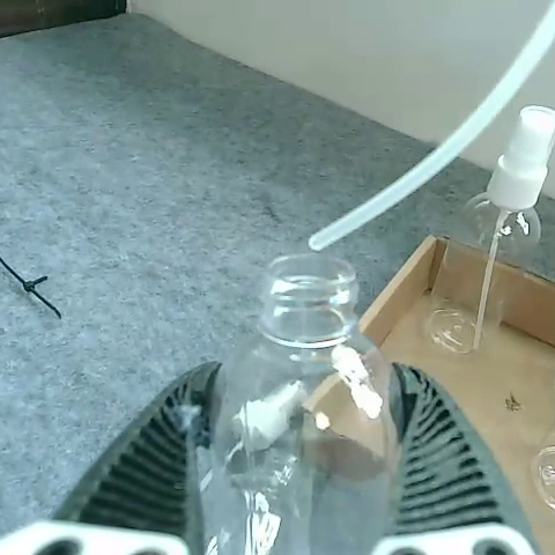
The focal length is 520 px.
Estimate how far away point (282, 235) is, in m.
0.370
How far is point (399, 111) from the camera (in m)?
0.501
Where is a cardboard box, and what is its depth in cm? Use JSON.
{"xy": [546, 317], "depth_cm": 30.8}
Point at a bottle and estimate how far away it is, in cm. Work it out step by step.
Location: (500, 230)
Edges: (463, 211), (536, 247)
Apparent size = sqrt((536 - 463)**2 + (247 - 211)**2) = 81 px
Physical size ~ 3.9 cm
Depth = focal length * physical size / apparent size = 520 * 3.9 / 81 = 25.0 cm
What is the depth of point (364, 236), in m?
0.379
